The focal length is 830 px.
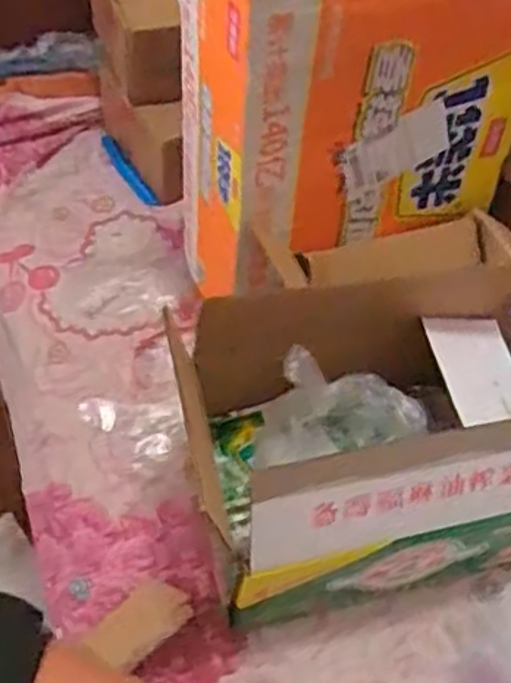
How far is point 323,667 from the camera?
2.644 ft

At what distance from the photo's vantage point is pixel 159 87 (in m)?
1.10

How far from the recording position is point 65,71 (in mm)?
1192

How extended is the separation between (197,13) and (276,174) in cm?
16.7

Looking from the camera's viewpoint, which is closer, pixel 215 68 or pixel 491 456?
pixel 491 456

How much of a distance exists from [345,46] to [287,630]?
1.834 feet

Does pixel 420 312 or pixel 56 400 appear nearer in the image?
pixel 420 312

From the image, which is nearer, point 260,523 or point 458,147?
point 260,523

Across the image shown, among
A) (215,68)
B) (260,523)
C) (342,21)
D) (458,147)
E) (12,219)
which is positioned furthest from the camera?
(12,219)

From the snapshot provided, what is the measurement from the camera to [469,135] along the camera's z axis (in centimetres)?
91.9

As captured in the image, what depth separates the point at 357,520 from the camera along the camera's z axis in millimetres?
692

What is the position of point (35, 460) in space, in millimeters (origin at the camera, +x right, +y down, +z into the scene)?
(-237, 129, 928)

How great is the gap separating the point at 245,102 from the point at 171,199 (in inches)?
14.12

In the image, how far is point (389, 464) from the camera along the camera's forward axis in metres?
0.68

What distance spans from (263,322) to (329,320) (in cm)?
7.0

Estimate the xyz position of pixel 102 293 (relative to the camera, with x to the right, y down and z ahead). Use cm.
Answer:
(-18.4, -5.9, 102.2)

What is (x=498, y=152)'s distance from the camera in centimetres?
96.4

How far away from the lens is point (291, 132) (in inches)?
31.66

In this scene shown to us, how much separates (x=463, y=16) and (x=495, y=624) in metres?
0.60

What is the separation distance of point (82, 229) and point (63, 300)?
0.396ft

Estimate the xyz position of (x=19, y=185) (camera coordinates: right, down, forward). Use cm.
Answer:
(-31.3, -20.8, 113.7)

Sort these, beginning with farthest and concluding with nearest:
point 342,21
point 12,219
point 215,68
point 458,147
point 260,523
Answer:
1. point 12,219
2. point 458,147
3. point 215,68
4. point 342,21
5. point 260,523

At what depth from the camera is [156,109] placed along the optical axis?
3.672 ft
